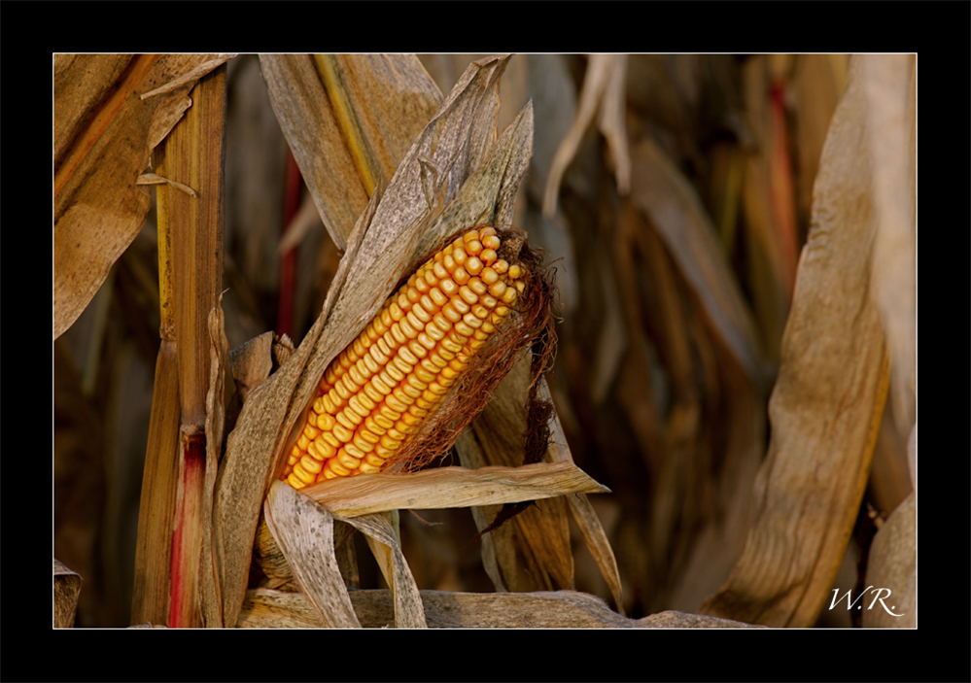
| the dried husk located at 376,279 tip-to-tip length | 281 mm |
| the papery husk leaf located at 819,398 span across | 64 mm |
| the corn cob located at 405,359 aperture needed | 44 mm |
